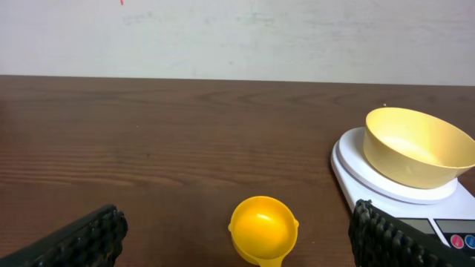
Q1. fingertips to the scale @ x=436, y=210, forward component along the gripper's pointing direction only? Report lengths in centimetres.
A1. The scale @ x=436, y=210: 12.9 centimetres.

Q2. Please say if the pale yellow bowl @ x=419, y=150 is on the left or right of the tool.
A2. Hmm, right.

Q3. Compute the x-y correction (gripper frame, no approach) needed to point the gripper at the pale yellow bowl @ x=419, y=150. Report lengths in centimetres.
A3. Aligning the claw with the pale yellow bowl @ x=419, y=150 in the end effector's frame takes 24.1 centimetres to the right and 8.9 centimetres down.

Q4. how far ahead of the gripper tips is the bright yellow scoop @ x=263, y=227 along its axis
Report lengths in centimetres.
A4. Roughly 11.5 centimetres ahead of the tips.

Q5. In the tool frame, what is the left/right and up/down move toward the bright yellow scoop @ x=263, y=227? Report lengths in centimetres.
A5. The alignment correction needed for the bright yellow scoop @ x=263, y=227 in the tool frame is 2.6 centimetres to the right and 12.9 centimetres down.

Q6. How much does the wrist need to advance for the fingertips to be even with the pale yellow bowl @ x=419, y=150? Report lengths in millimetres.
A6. Something like 206 millimetres.

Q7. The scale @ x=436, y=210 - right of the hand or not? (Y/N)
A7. Y

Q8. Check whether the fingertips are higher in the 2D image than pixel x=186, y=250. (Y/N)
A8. Y.

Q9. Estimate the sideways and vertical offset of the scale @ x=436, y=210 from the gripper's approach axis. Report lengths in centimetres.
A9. Aligning the claw with the scale @ x=436, y=210 in the gripper's frame takes 21.7 centimetres to the right and 11.9 centimetres down.

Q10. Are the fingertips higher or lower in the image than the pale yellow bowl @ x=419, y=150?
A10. The fingertips are lower in the image.

